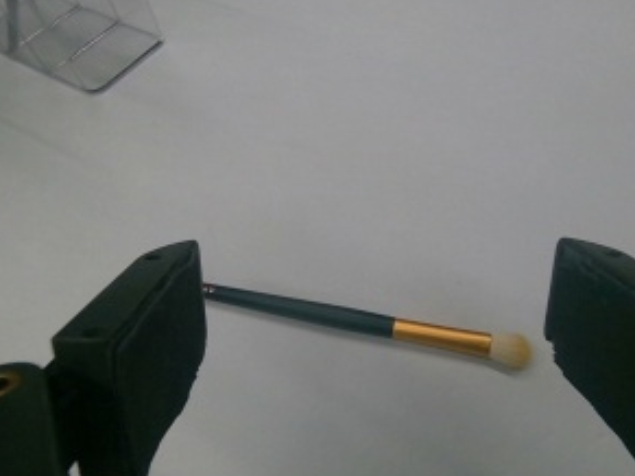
**please estimate depth for the spot at pixel (94, 55)
Reply in plain English.**
It's roughly 266 millimeters from the lens.

**please estimate depth for the spot at pixel (16, 245)
Reply in plain English.**
It's roughly 220 millimeters from the lens.

**please estimate depth for the spot at pixel (110, 263)
Reply in plain English.**
It's roughly 209 millimeters from the lens.

**please estimate depth for the spot at pixel (483, 274)
Reply in plain English.**
It's roughly 186 millimeters from the lens.

**please estimate depth for the spot at pixel (345, 256)
Reply in plain English.**
It's roughly 198 millimeters from the lens.

**please estimate depth for the spot at pixel (489, 247)
Reply in plain English.**
It's roughly 192 millimeters from the lens.

**How far away from the viewer does the spot at pixel (149, 276) sit? Reply in plain English.**
That's 73 millimeters.

